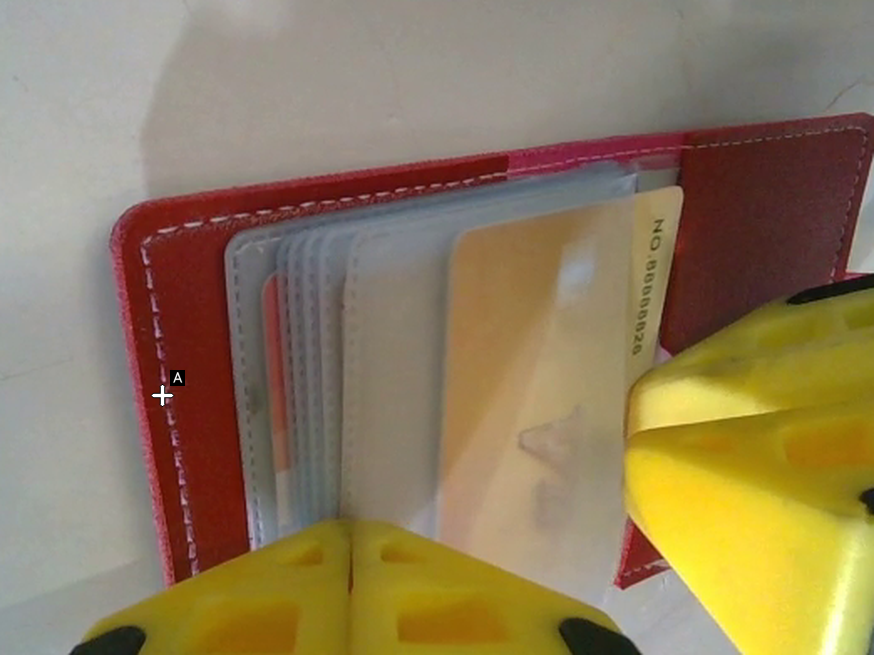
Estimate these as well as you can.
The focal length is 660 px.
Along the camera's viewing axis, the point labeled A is eight centimetres out.
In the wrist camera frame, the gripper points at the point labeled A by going up.
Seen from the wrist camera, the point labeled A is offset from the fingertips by two centimetres to the left.
